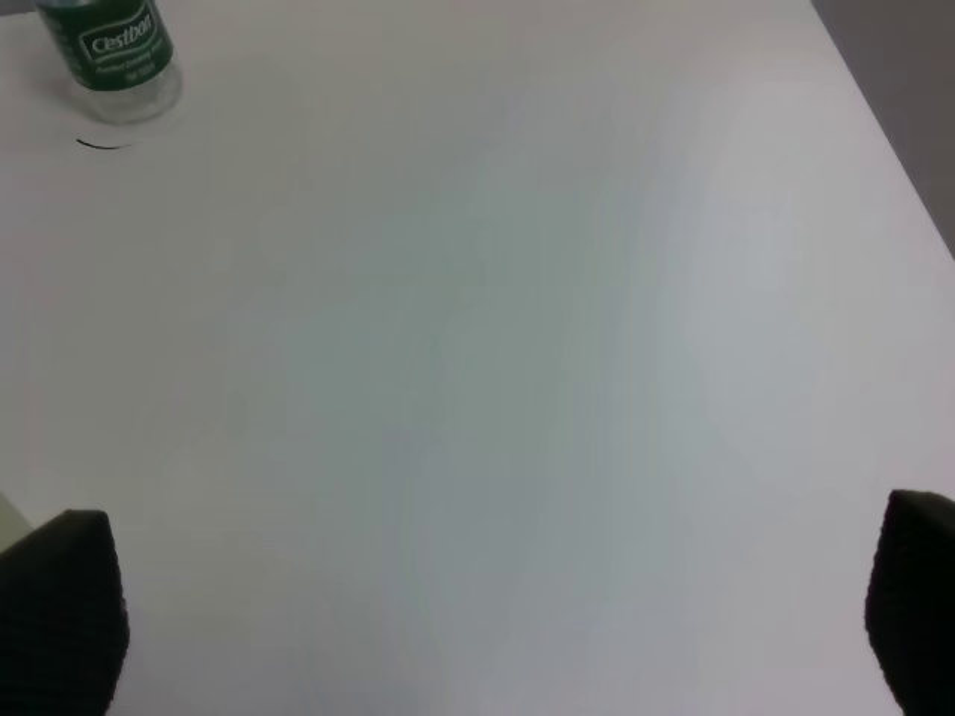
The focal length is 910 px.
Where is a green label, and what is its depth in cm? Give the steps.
Location: (114, 44)
Endpoints: (60, 50), (170, 39)
Size in pixels = √((170 − 60)² + (50 − 39)²) = 111 px
Physical size ≈ 5.3 cm
Depth = focal length × physical size ÷ size in pixels = 910 × 5.3 ÷ 111 = 43.5 cm
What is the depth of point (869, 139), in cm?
50.4
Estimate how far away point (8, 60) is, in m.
0.51
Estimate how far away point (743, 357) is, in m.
0.41
